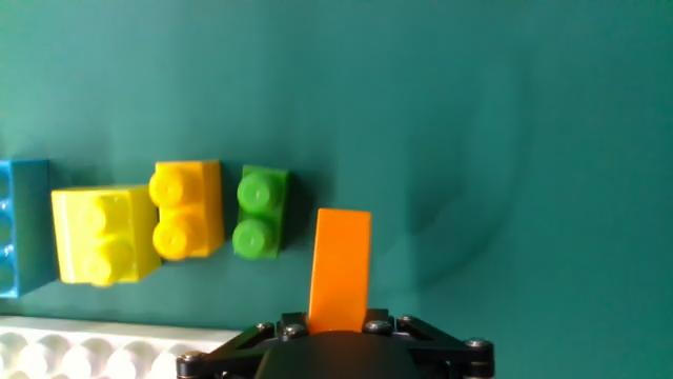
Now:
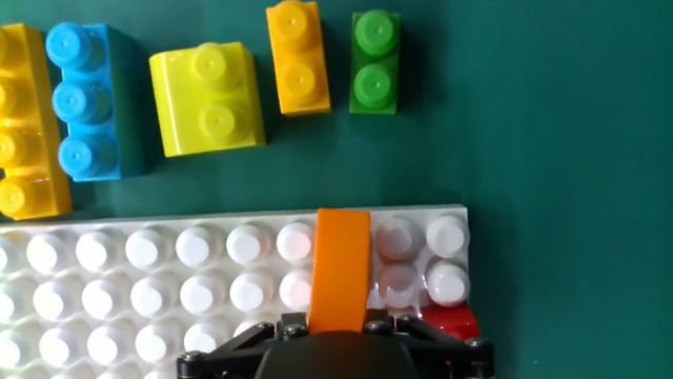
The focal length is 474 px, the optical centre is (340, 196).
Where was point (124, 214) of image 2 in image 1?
[32, 312]
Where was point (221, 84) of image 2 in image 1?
[104, 233]
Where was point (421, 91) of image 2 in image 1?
[307, 233]
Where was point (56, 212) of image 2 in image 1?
out of view
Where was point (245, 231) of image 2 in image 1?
[124, 356]
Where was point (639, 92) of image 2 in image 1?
[509, 256]
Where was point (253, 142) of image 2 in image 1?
[136, 278]
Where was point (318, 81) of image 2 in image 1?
[192, 237]
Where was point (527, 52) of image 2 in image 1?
[406, 209]
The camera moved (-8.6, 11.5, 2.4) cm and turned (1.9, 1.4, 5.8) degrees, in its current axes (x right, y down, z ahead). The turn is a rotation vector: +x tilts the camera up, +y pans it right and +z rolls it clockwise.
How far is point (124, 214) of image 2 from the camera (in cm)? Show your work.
In image 1: (32, 312)
Lens distortion: small
Without the rotation = (32, 312) rotated by (-1.9, -1.4, -5.8) degrees = (27, 363)
Parallax in y = 363 - 214 = 149 px
Pixels from centre = 363 - 196 = 167 px
Depth = (focal length × move down - pixels from centre × move ahead) / parallax = (474 × 11.5 - 167 × 2.4) / 149 = (5451 - 400.8) / 149 = 5050.2 / 149 = 33.9 cm
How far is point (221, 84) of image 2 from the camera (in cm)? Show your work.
In image 1: (104, 233)
Lens distortion: small
Without the rotation = (104, 233) rotated by (-1.9, -1.4, -5.8) degrees = (94, 274)
Parallax in y = 274 - 84 = 190 px
Pixels from centre = 274 - 196 = 78 px
Depth = (focal length × move down - pixels from centre × move ahead) / parallax = (474 × 11.5 - 78 × 2.4) / 190 = (5451 - 187.2) / 190 = 5263.8 / 190 = 27.7 cm
